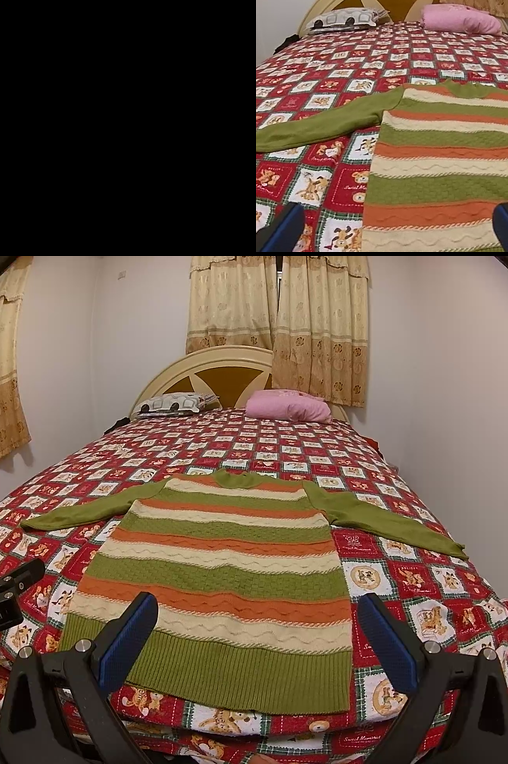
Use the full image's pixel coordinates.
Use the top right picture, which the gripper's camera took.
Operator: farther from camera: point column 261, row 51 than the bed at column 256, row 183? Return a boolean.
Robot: true
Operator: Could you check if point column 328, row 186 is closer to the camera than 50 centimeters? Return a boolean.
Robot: true
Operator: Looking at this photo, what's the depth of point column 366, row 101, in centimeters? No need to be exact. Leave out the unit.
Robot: 54
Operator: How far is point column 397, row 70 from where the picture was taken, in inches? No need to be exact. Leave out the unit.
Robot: 30
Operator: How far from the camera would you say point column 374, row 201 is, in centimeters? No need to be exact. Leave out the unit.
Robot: 29
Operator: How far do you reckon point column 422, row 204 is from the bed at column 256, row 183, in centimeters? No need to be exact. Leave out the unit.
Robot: 28
